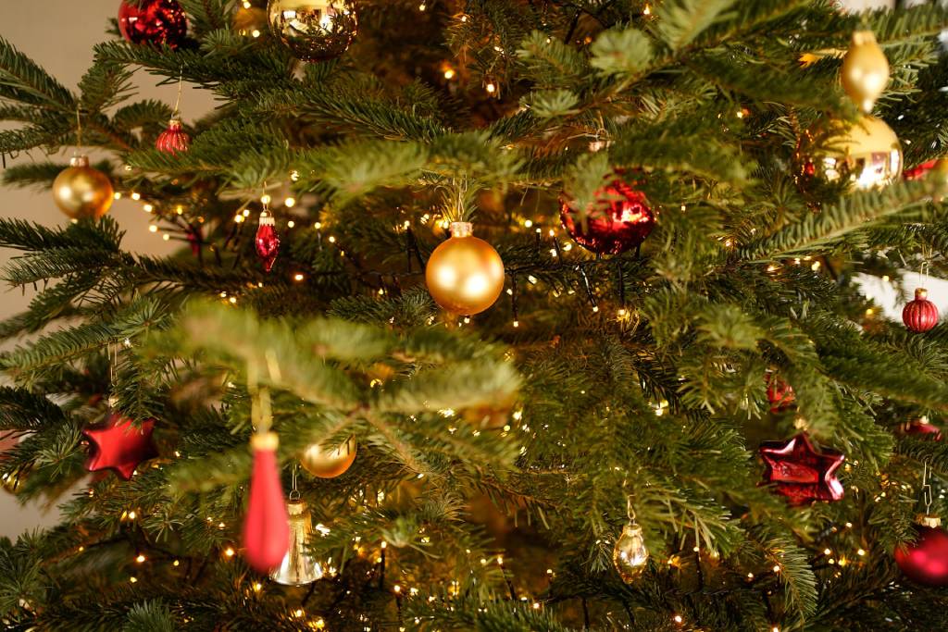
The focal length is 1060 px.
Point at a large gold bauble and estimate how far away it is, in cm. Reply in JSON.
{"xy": [847, 156], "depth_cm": 75.3}
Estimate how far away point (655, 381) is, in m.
0.907
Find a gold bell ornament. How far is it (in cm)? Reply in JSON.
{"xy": [297, 548], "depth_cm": 85.1}
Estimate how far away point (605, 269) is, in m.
0.941
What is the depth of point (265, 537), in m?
0.574
